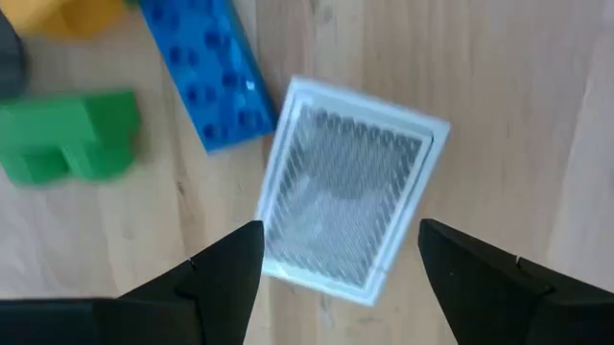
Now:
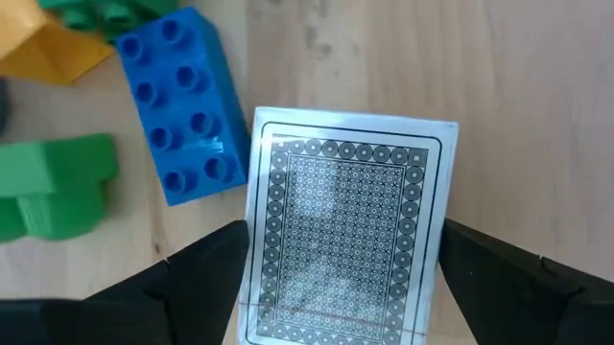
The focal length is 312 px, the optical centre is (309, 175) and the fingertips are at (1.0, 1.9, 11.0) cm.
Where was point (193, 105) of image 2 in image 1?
[221, 66]
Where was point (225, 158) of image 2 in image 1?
[251, 111]
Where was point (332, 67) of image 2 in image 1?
[332, 31]
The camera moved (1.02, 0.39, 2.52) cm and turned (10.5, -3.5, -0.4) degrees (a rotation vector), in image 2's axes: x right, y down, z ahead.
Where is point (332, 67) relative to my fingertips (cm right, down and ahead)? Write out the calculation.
In image 1: (332, 31)
Lens distortion: small
Without the rotation = (332, 31) rotated by (-10.5, 3.5, 0.4) degrees = (350, 95)
Parallax in y = 95 - 67 = 28 px
Pixels from centre = 95 - 175 = -80 px
Depth = (focal length * move down - pixels from centre * move ahead) / parallax = (312 * 0.39 - (-80) * 2.52) / 28 = (121.68 - (-201.6)) / 28 = 323.28 / 28 = 11.5 cm
Right of the camera = (x - centre x) * depth / focal length = (332 - 309) * 11.5 / 312 = 0.8 cm
Down from the camera = (y - centre y) * depth / focal length = (67 - 175) * 11.5 / 312 = -4.0 cm
From the fingertips = (right, down, depth) - fingertips = (0.8, -4.0, 11.5) - (1.0, 1.9, 11.0) = (-0.2, -5.9, 0.5) cm
Between the fingers? no
